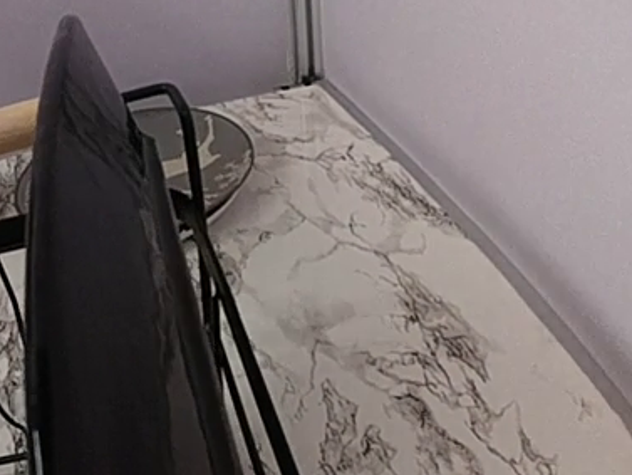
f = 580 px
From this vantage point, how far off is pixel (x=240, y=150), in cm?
50
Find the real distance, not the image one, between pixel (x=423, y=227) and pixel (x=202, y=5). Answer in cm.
39
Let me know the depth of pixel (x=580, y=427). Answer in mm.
313
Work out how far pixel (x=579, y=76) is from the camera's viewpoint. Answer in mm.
331
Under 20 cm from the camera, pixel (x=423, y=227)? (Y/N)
N
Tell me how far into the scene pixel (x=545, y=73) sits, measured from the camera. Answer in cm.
36
